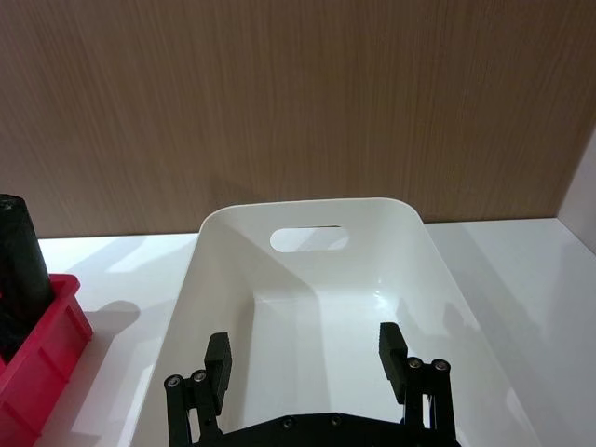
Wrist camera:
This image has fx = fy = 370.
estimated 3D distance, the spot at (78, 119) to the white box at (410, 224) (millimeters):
393
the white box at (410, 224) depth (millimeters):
330
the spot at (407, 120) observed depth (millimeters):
422
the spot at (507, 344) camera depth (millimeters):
346
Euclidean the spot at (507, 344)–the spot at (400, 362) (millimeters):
264
